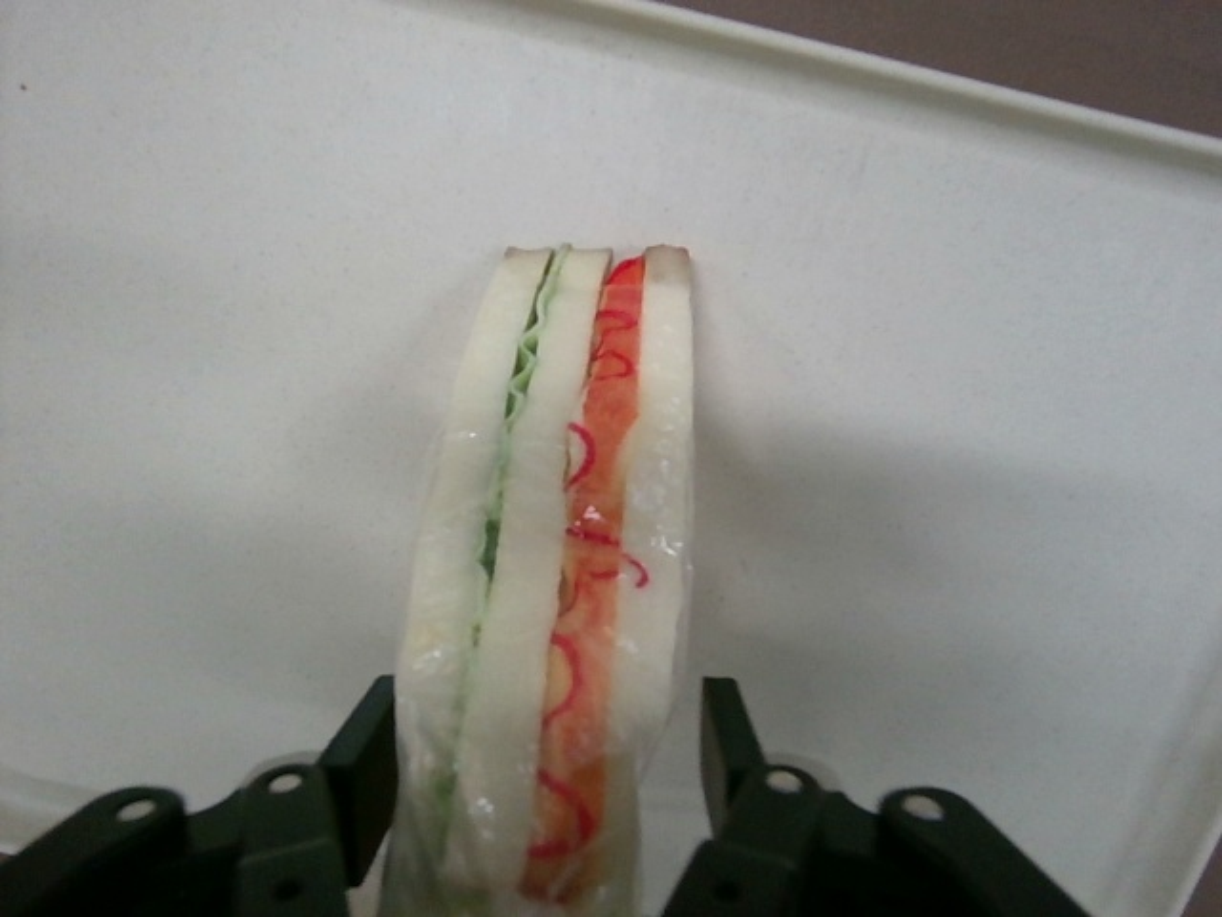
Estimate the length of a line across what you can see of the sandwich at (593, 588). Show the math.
Actual span ≈ 4.8 cm
Edge pixels: (413, 569), (691, 599)
Span in the image = sqrt((691 - 413)^2 + (599 - 569)^2) = 280 px
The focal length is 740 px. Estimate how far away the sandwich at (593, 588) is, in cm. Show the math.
Depth = focal length * actual span / span in the image = 740 * 4.8 / 280 = 12.7 cm
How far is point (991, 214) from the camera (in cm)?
18.2
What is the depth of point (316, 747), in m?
0.22
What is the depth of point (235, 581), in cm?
21.2
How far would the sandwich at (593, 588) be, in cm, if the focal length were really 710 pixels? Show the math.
Depth = focal length * actual span / span in the image = 710 * 4.8 / 280 = 12.2 cm
